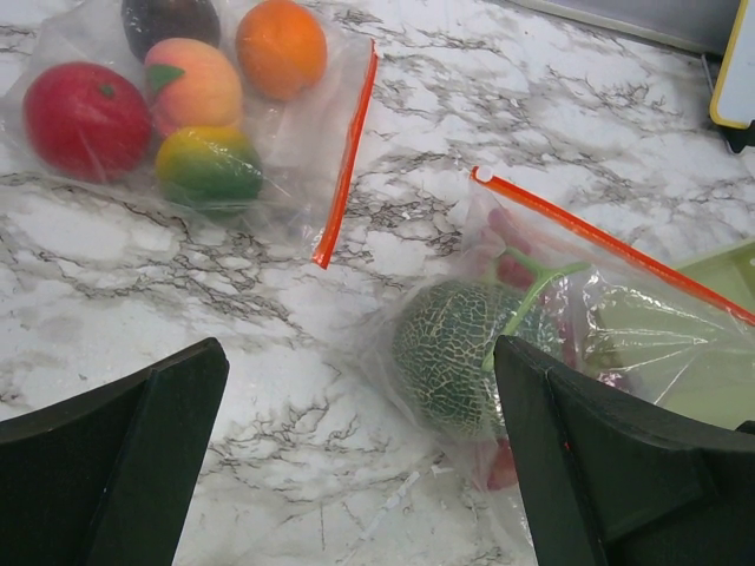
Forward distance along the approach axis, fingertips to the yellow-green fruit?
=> 177 millimetres
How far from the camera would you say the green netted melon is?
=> 287 millimetres
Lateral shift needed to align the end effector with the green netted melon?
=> 50 millimetres right
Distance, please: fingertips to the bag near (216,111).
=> 260 millimetres
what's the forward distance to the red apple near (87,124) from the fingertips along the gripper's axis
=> 199 millimetres
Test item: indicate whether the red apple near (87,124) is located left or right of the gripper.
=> Left
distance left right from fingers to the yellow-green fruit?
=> 107 millimetres left
